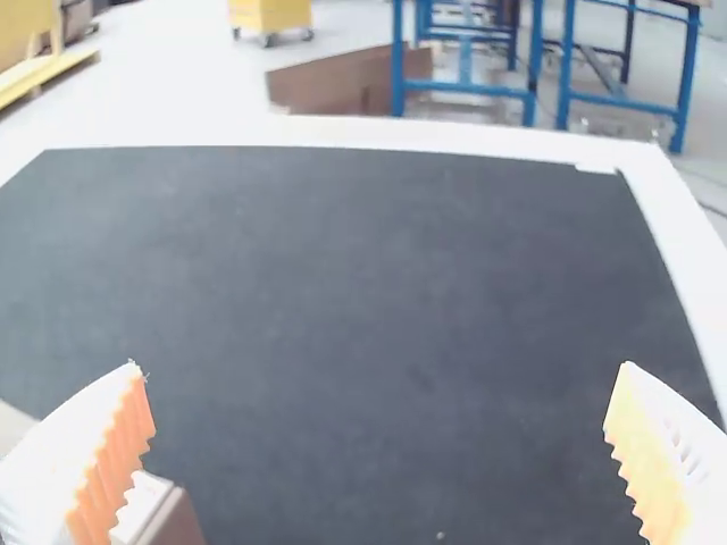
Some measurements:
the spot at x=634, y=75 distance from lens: 456 centimeters
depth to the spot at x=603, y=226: 74 centimeters
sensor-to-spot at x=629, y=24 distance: 410 centimeters
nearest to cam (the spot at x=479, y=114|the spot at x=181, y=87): The spot at x=479, y=114
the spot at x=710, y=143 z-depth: 356 centimeters
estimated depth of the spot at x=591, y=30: 565 centimeters
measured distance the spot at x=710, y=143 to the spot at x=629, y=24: 125 centimeters
